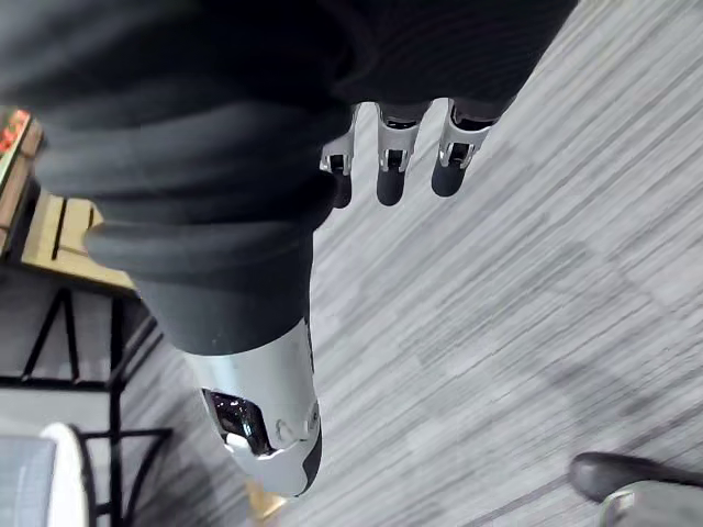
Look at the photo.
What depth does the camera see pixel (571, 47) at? 0.724 m
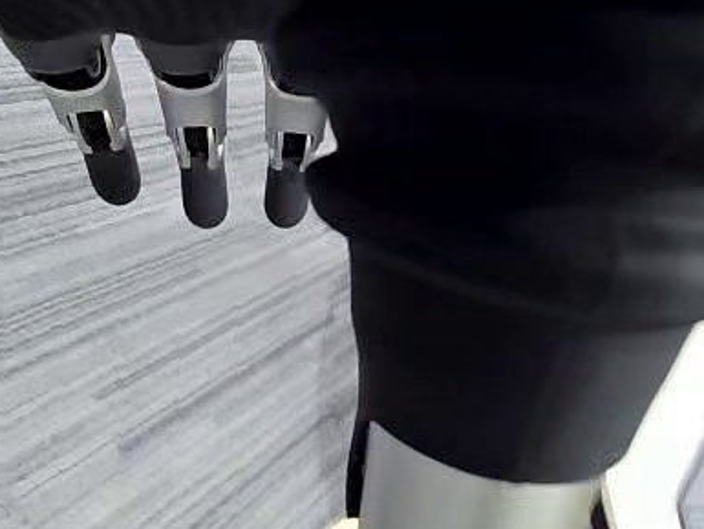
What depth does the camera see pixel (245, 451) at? 0.784 m
